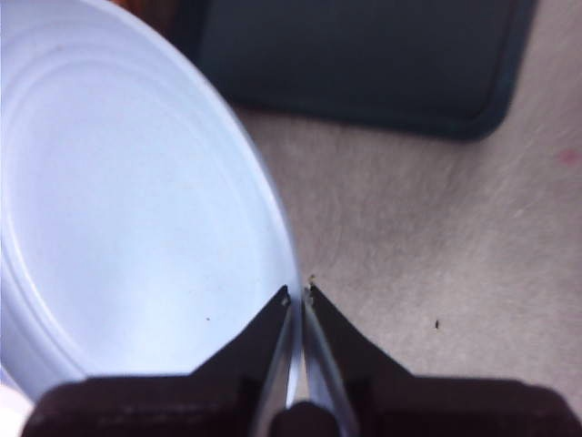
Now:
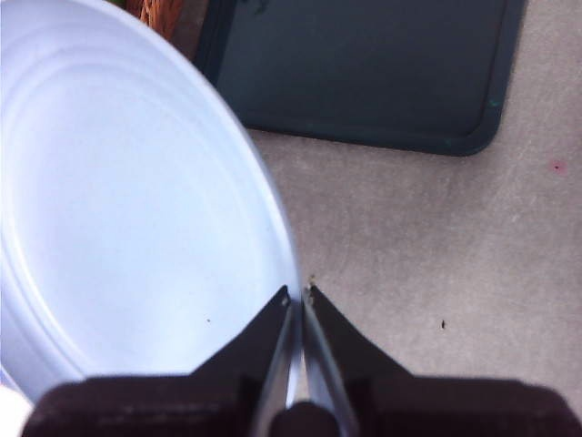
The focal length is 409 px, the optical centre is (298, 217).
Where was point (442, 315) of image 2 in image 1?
[436, 315]
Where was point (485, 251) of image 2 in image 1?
[485, 248]
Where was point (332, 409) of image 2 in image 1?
on the gripper
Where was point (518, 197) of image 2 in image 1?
[524, 190]
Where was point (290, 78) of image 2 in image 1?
[279, 50]
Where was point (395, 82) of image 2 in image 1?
[394, 57]
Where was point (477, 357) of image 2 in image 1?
[472, 359]
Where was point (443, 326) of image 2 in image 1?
[437, 326]
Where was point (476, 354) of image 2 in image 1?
[471, 356]
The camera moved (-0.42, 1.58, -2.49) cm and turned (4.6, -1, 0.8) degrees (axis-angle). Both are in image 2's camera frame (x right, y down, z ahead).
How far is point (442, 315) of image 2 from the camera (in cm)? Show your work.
Same point in image 1: (436, 315)
Lens distortion: small
Corrected for the turn = (436, 315) rotated by (-4.6, 1, -0.8) degrees = (449, 349)
Disparity in y = 349 − 315 = 34 px
Pixels from centre = 349 − 217 = 132 px
Depth = (focal length × move down − pixels from centre × move ahead) ÷ disparity = (409 × 1.58 − 132 × (-2.49)) ÷ 34 = (646.22 − (-328.68)) ÷ 34 = 974.9 ÷ 34 = 28.7 cm
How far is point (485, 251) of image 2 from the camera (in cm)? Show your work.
Same point in image 1: (485, 248)
Lens distortion: small
Corrected for the turn = (485, 248) rotated by (-4.6, 1, -0.8) degrees = (496, 279)
Disparity in y = 279 − 251 = 28 px
Pixels from centre = 279 − 217 = 62 px
Depth = (focal length × move down − pixels from centre × move ahead) ÷ disparity = (409 × 1.58 − 62 × (-2.49)) ÷ 28 = (646.22 − (-154.38)) ÷ 28 = 800.6 ÷ 28 = 28.6 cm
